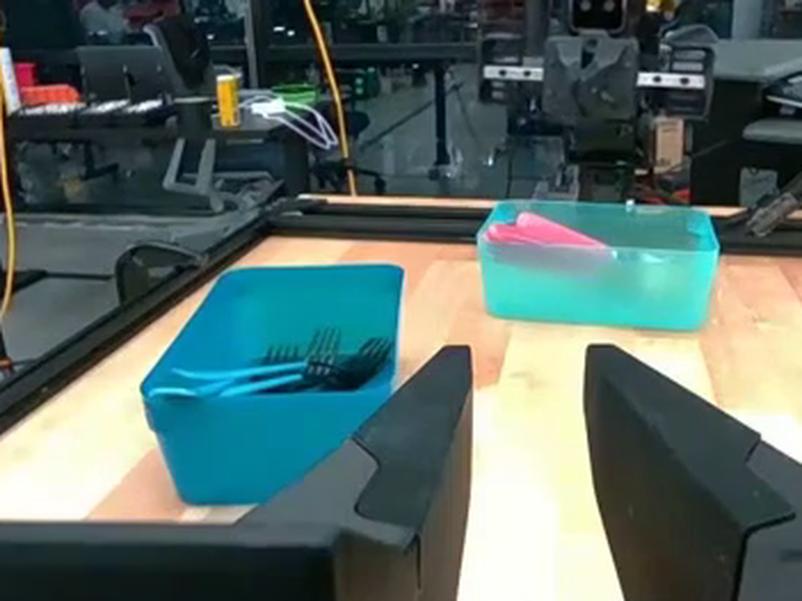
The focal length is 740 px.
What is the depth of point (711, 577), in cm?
6.4
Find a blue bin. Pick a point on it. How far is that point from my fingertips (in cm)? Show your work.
Where the fingertips would meet: pixel (525, 374), depth ≈ 11.0 cm
Blue bin: pixel (636, 284), depth ≈ 56.3 cm
Forward = object depth - fingertip depth = 56.3 - 11.0 = 45.3 cm
Right of the fingertips ≈ 12.6 cm
Down from the fingertips ≈ 1.1 cm
Distance = √(forward² + right² + down²) = √(45.3² + 12.6² + 1.1²) = 47.0 cm
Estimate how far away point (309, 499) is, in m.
0.062
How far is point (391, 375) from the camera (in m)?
0.467
